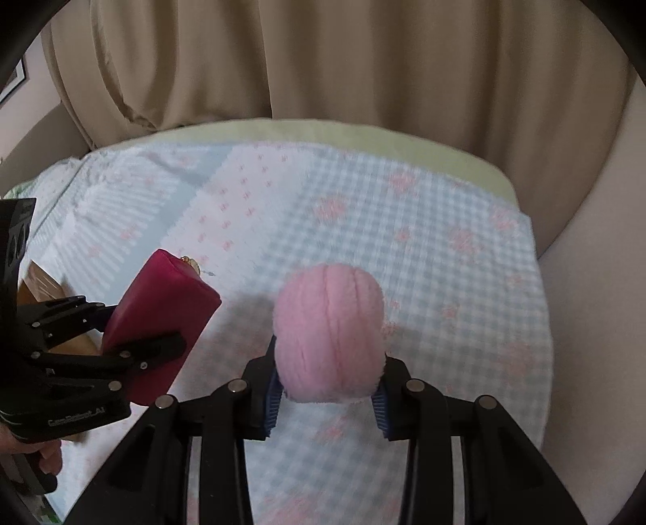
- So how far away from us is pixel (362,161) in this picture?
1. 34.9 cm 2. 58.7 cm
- 1
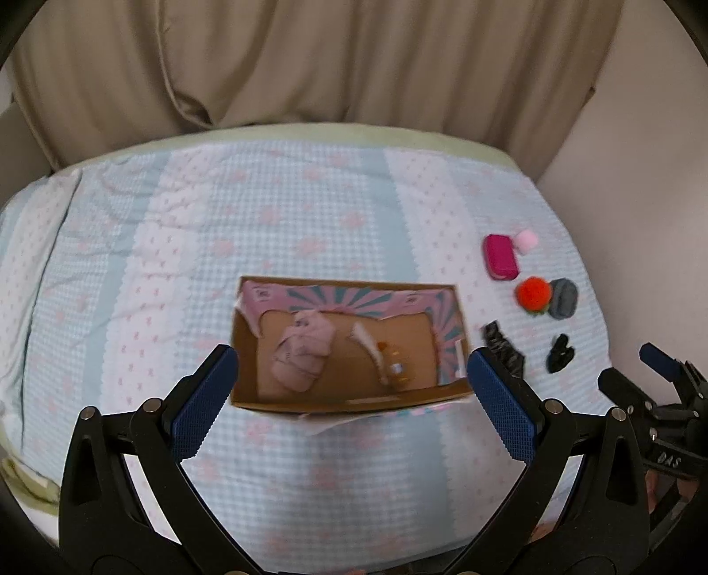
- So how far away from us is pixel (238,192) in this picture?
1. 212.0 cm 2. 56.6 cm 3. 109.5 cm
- 2
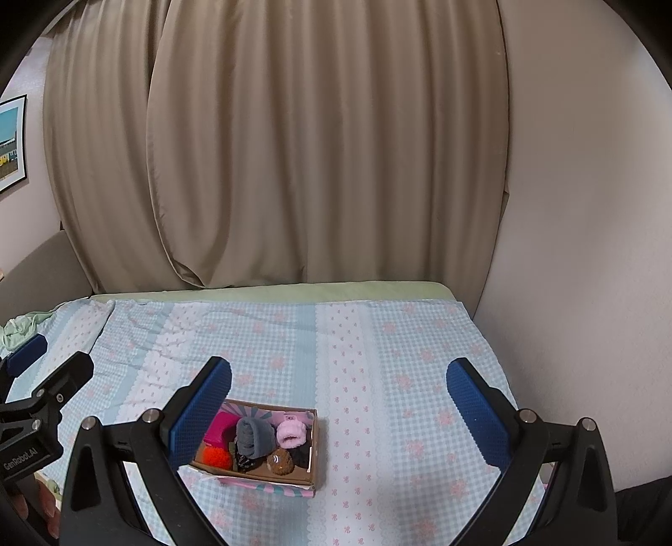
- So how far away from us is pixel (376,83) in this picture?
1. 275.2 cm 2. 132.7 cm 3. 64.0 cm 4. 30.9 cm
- 3
